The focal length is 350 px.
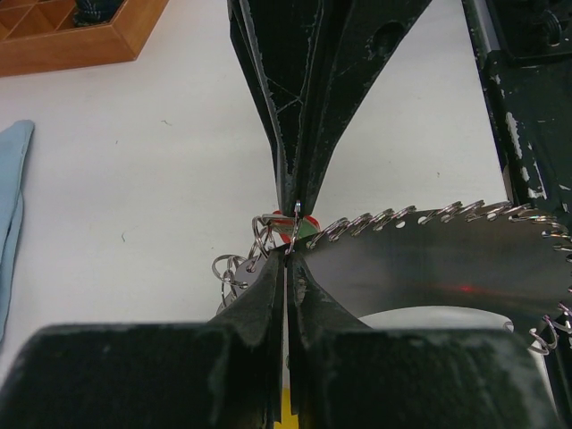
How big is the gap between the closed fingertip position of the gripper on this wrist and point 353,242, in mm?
29

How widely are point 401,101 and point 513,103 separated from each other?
0.088 m

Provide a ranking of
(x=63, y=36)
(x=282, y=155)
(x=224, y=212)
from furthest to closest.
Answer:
(x=63, y=36)
(x=224, y=212)
(x=282, y=155)

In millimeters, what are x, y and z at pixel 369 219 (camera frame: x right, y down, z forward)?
(32, 2, 144)

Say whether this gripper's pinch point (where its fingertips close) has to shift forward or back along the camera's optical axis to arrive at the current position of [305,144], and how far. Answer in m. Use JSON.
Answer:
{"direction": "back", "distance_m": 0.037}

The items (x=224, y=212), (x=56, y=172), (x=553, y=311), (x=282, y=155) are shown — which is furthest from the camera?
(x=56, y=172)

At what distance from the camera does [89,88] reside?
0.435m

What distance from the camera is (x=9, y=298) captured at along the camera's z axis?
293mm

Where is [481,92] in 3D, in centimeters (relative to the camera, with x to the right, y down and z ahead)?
(16.3, -10.4, 29.7)

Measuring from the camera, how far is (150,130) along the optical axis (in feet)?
1.204

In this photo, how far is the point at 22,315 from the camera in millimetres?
282

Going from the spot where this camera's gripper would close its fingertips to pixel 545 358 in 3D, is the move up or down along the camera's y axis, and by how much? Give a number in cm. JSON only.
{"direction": "down", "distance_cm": 6.1}

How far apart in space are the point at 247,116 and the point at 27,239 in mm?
239

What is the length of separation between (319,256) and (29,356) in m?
0.120

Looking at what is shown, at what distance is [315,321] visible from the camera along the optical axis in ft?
0.252

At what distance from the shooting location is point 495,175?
25.4cm

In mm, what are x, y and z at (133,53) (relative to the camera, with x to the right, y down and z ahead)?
(-202, -205, 441)

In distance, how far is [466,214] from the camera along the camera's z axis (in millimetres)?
140

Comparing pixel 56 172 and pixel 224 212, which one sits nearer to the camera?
pixel 224 212

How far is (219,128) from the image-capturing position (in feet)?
1.133

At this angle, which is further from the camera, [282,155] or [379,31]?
[282,155]

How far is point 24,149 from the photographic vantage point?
0.385 metres

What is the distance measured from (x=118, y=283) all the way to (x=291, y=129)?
236 mm

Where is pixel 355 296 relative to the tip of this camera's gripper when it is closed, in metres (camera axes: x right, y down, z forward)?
(0.031, 0.018, 0.010)

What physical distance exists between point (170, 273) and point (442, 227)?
0.208 m

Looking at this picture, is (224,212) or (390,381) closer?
(390,381)

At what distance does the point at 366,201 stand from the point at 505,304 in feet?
0.411
